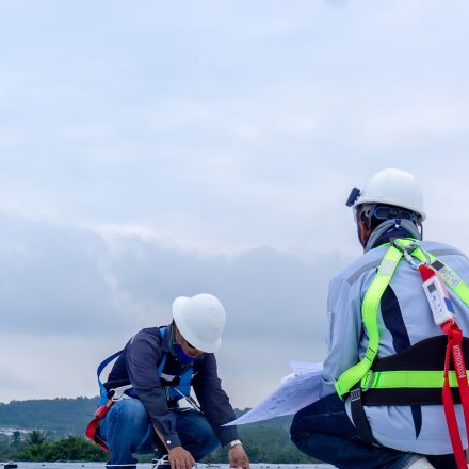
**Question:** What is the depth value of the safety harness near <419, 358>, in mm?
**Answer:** That's 4105 millimeters.

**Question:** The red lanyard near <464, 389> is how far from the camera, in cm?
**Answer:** Its depth is about 401.6 centimeters.

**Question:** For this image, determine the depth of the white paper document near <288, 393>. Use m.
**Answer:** Roughly 4.765 meters.

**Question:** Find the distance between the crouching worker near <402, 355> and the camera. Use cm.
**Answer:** Roughly 409.5 centimeters from the viewpoint.

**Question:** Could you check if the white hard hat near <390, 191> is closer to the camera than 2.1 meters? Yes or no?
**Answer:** no

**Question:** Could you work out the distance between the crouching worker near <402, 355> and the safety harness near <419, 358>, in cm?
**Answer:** That's roughly 5.8 centimeters.

